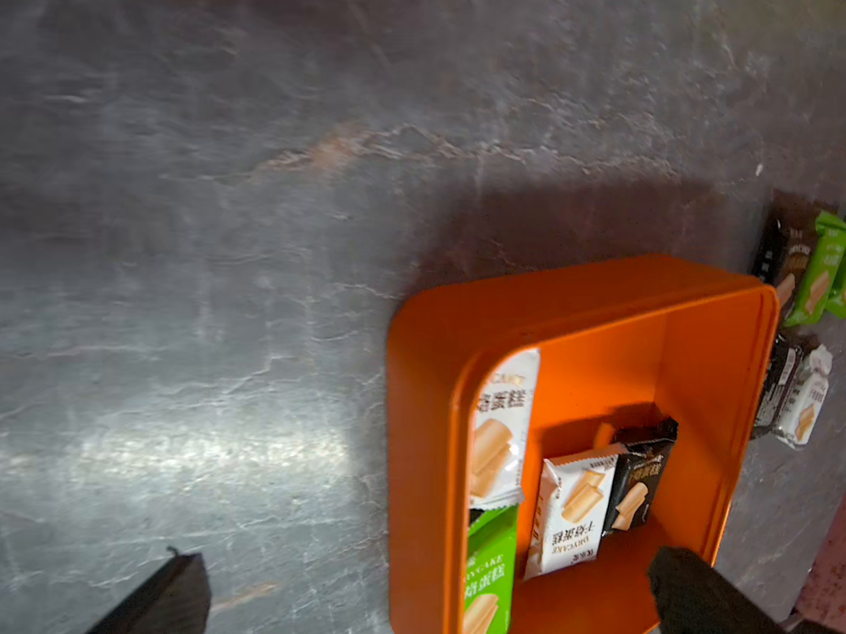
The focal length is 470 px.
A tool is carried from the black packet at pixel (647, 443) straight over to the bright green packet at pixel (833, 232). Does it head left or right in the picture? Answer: right
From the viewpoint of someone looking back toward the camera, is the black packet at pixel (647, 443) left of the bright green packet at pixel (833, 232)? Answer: no
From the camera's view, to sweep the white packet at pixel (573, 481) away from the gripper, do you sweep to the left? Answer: no
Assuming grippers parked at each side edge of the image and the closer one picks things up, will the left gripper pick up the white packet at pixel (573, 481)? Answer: no
